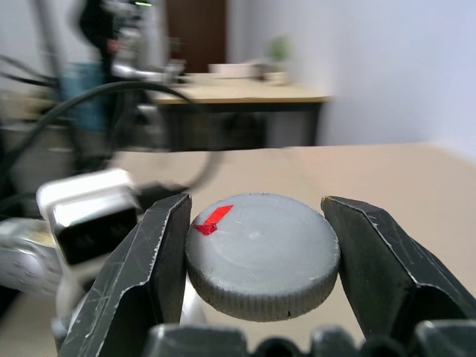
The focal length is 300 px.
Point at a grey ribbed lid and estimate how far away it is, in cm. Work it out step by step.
Position in the image: (262, 252)
Edge pixels: (186, 257), (339, 257)
Size in the image = 339 − 186 = 153 px
True size ≈ 4.2 cm
Depth = focal length × true size ÷ size in the image = 300 × 4.2 ÷ 153 = 8.2 cm
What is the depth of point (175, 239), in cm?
7.7
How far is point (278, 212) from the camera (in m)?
0.096
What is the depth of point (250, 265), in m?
0.077
